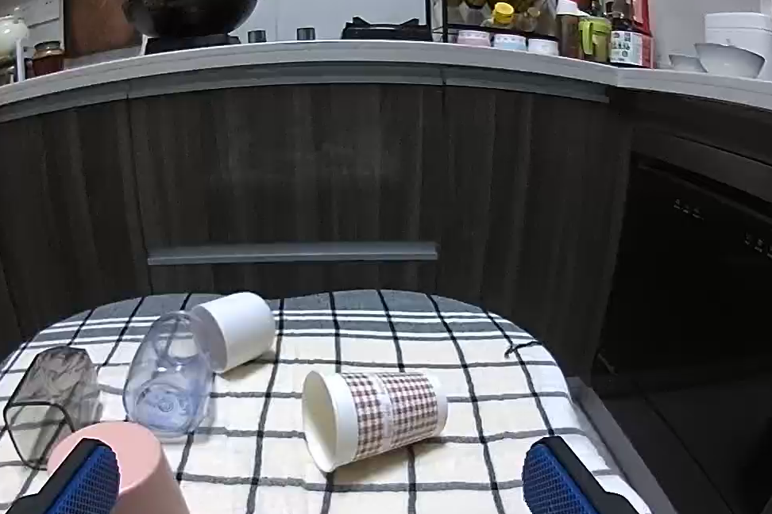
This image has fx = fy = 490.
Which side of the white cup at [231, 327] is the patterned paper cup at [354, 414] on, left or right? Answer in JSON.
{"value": "right"}

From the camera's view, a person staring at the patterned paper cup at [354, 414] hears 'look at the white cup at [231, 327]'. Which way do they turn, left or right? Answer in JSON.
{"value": "left"}

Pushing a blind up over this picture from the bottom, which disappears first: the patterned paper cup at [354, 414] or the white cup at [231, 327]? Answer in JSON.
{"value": "the patterned paper cup"}

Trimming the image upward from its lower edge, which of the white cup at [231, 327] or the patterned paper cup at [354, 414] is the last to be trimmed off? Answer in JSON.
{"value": "the white cup"}

